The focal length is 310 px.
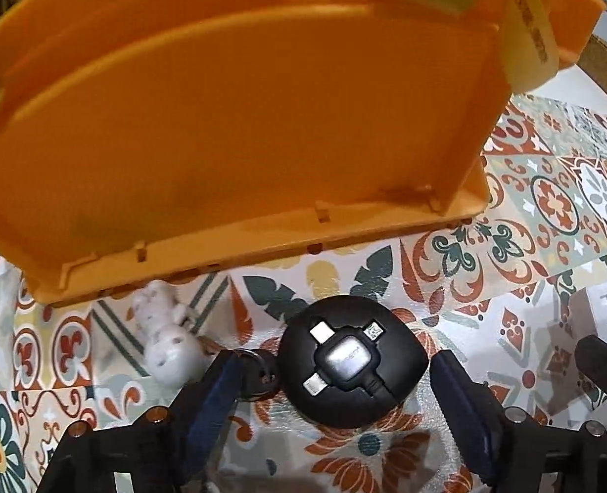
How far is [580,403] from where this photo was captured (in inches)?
4.01

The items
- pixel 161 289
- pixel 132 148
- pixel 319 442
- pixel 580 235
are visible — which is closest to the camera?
pixel 132 148

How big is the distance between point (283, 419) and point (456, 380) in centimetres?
7.5

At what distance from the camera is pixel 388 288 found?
144 millimetres

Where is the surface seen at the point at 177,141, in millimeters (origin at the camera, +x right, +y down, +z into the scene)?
(-42, -35, 90)

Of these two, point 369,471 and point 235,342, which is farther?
point 235,342

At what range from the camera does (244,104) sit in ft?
0.27

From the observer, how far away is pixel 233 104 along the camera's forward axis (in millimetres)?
82

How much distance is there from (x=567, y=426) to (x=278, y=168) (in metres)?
0.20

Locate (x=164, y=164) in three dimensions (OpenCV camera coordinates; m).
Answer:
(-0.050, -0.030, 0.099)

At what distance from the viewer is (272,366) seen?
4.89 inches

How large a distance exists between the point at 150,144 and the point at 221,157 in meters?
0.03

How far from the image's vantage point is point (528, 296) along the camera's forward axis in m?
0.14

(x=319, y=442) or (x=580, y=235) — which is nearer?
(x=319, y=442)

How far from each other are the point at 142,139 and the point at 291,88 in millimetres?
49

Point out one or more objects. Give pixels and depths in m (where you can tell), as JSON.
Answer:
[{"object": "black round cable reel", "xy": [352, 362]}, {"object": "patterned tablecloth", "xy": [556, 200], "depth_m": 0.170}, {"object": "white figurine keychain", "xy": [168, 335], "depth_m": 0.116}, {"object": "orange caddy", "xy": [220, 106], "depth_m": 0.081}]

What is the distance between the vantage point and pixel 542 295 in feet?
0.45

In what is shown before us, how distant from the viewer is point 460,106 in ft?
0.30
